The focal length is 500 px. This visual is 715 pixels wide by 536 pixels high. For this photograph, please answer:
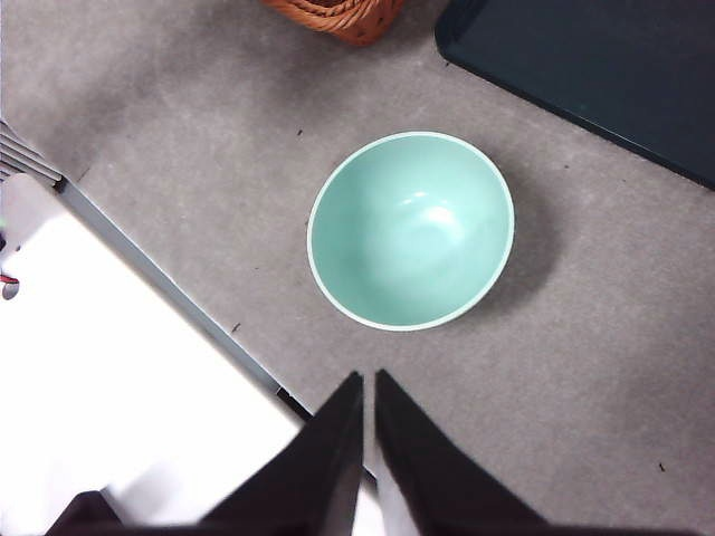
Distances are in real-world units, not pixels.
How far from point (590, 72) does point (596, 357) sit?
18.6cm

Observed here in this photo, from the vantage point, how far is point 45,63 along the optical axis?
20.36 inches

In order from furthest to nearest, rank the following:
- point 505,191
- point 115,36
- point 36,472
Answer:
point 115,36 > point 36,472 > point 505,191

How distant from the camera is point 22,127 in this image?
0.499m

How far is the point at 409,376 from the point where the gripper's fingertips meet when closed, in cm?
20.0

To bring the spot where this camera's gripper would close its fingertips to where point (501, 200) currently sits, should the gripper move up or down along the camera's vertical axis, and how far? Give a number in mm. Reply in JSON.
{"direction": "up", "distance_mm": 67}

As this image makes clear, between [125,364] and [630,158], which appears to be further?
[125,364]

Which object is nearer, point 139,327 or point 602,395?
point 602,395

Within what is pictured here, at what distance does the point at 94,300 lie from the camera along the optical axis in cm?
40.9

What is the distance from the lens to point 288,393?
1.112 ft

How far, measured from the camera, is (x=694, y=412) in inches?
10.45

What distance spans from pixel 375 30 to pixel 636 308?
0.268 m

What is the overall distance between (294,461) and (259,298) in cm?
29.1

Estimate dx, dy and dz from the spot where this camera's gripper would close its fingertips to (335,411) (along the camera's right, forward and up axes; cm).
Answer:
(-0.7, -2.4, 0.1)

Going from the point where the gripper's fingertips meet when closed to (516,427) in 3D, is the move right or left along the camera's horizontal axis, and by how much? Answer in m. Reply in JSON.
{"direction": "right", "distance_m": 0.085}

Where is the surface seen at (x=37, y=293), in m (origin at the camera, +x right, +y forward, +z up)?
(-0.279, 0.430, -0.023)

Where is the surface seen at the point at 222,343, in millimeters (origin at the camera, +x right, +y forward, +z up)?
(-104, 365, -56)

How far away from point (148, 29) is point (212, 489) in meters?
0.416

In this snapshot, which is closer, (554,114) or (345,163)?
(345,163)

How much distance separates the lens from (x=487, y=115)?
35.0 cm

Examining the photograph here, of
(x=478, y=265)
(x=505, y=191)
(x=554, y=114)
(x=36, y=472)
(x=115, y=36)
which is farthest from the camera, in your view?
(x=115, y=36)

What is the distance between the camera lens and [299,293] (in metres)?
0.356

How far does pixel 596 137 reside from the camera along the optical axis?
32.2 centimetres

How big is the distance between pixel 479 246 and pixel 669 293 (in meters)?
0.107

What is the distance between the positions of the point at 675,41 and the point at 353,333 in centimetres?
27.8

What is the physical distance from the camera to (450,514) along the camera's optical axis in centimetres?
6.7

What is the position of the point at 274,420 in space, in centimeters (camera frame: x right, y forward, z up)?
(-6.1, 33.6, -10.3)
